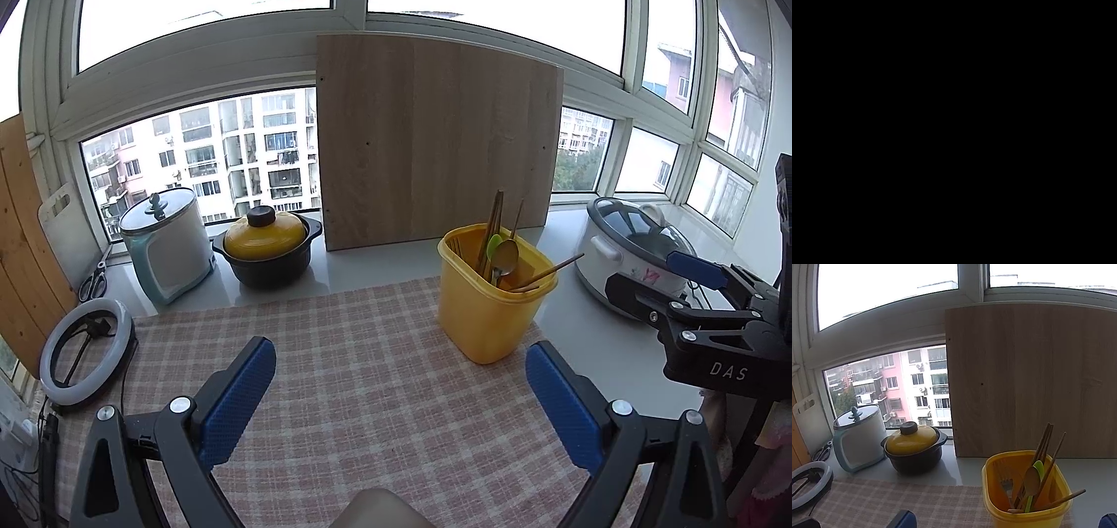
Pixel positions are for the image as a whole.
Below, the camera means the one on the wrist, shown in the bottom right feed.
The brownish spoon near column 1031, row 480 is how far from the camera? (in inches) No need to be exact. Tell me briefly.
11 inches or so.
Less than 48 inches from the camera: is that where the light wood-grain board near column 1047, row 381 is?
yes
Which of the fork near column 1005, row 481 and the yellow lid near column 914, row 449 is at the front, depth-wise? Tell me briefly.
The fork, by the look of it.
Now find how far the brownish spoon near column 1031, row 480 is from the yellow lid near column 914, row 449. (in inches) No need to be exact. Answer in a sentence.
I'd say 13 inches.
